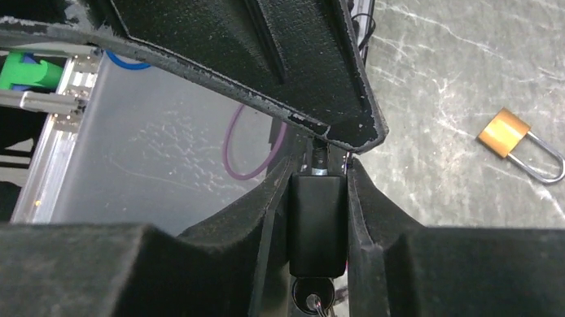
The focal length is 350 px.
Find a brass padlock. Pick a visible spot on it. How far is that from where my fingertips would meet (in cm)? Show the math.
Where the fingertips would meet: at (321, 164), depth ≈ 14.9 cm
Brass padlock: at (507, 129), depth ≈ 47.5 cm
Ahead = object depth - fingertip depth = 47.5 - 14.9 = 32.6 cm
Right of the fingertips ≈ 23.8 cm
Down from the fingertips ≈ -0.6 cm
Total distance = √(ahead² + right² + down²) = √(32.6² + 23.8² + (-0.6)²) = 40.4 cm
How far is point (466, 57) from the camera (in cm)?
53.0
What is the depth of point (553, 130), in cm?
47.9
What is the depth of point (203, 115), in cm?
59.4
